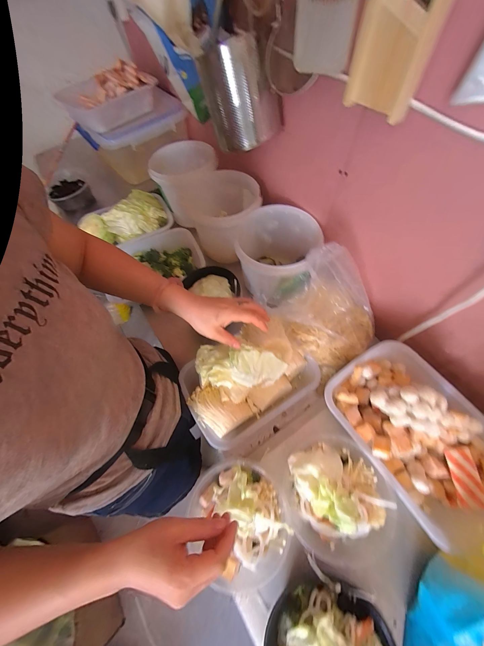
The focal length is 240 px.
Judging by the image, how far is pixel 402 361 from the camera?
489 mm

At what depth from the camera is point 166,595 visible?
0.245 m

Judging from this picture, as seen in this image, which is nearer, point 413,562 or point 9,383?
point 9,383

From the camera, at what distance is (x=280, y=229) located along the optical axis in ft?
2.286

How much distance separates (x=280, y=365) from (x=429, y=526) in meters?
0.321

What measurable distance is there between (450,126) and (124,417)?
0.586 meters

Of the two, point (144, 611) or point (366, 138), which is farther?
point (144, 611)

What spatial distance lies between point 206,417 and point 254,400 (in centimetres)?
11.2

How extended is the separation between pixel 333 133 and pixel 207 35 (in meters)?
0.312

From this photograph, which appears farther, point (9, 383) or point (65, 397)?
point (65, 397)

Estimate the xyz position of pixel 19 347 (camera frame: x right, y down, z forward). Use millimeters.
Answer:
(-191, 21, 207)

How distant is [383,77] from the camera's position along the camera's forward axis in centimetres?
34.4

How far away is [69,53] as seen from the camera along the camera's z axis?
0.994 meters

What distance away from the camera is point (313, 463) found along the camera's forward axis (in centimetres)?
38.7

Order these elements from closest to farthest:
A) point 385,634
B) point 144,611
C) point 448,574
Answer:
1. point 385,634
2. point 448,574
3. point 144,611

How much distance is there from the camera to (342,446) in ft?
1.403

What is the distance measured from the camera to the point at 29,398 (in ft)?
0.699

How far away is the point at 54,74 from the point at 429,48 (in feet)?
4.675

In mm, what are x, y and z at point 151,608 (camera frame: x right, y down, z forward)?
(-419, 1323, 1118)

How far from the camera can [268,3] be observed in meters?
0.419

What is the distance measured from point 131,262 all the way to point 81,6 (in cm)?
129.5

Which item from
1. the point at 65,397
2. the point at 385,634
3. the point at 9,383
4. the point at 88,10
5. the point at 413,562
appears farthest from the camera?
the point at 88,10

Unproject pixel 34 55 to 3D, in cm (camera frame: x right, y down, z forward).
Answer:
(-83.6, -108.1, 97.1)
